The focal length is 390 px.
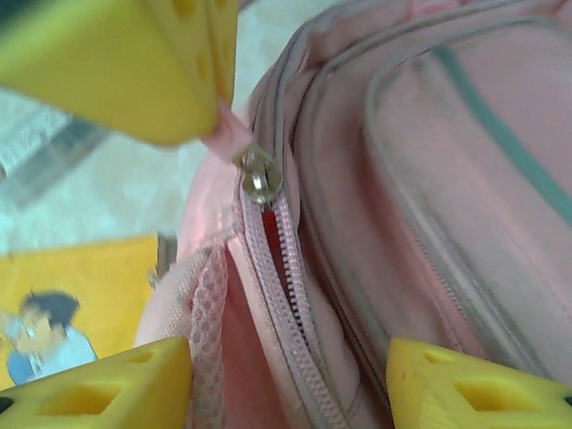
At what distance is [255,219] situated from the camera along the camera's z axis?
9.7 centimetres

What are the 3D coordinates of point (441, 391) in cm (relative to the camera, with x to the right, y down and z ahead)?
(2.7, 3.1, 6.7)

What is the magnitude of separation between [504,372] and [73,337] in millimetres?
218

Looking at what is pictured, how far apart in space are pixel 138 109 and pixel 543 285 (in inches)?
5.64

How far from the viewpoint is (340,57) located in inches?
6.96

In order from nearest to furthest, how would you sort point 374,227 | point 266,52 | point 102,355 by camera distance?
point 374,227
point 102,355
point 266,52

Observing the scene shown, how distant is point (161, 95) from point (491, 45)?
191mm

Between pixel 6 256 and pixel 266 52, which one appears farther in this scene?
pixel 266 52

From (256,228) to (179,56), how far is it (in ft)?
0.15

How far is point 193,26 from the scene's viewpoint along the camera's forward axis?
0.07 metres

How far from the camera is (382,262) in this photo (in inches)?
5.60

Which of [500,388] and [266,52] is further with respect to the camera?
[266,52]

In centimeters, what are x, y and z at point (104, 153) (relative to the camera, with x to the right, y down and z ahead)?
(-13.0, -4.4, 27.9)

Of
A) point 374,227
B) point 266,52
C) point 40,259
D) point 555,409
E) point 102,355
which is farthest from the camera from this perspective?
point 266,52

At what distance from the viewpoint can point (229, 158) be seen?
0.09 meters

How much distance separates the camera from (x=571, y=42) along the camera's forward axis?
0.668ft

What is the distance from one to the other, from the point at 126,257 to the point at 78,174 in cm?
8.4

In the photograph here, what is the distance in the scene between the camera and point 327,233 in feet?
0.46

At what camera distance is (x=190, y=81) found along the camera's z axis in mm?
67

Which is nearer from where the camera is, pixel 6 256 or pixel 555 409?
pixel 555 409

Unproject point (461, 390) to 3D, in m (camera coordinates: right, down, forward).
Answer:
(0.032, 0.032, 0.070)

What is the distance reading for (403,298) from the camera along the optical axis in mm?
139

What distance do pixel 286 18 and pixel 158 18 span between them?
294mm
